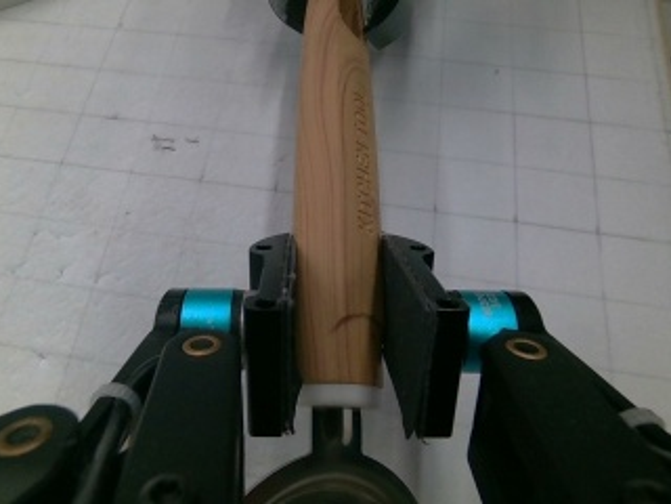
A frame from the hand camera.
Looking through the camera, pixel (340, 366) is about 87 millimeters away.
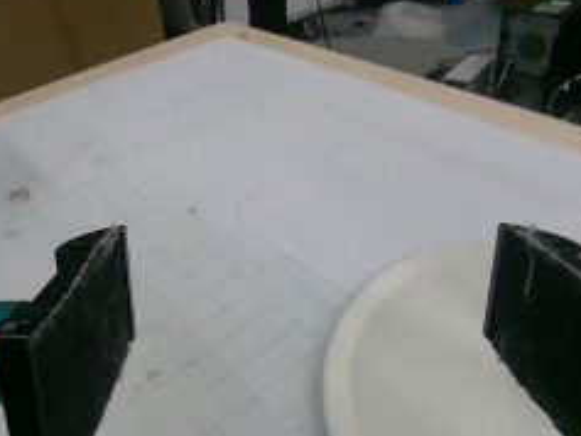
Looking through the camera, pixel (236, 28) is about 784 millimeters away.
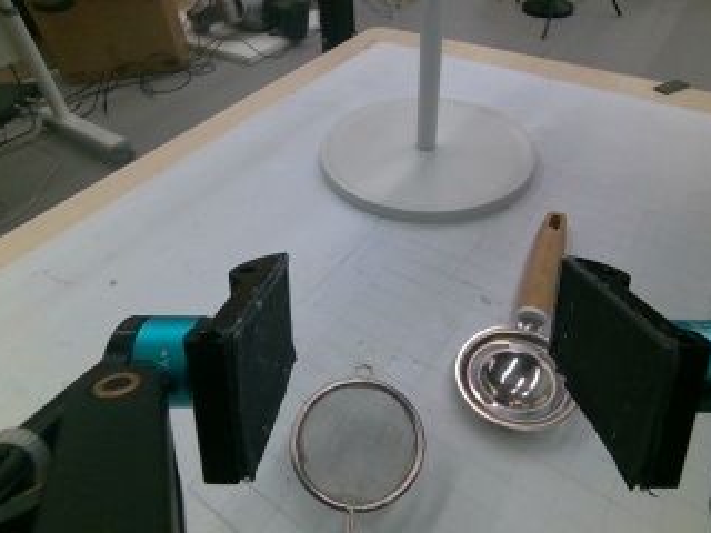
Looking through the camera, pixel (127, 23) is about 1984 millimeters away.
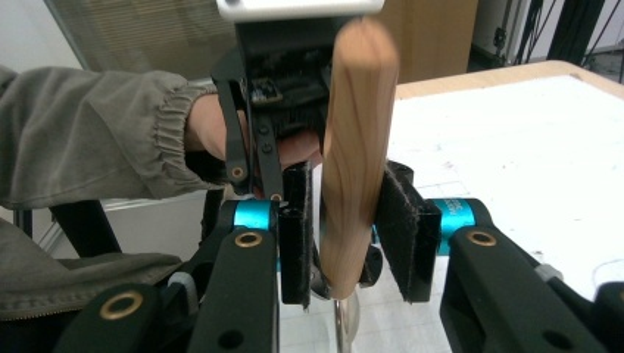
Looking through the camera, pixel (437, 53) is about 1761 millimeters away.
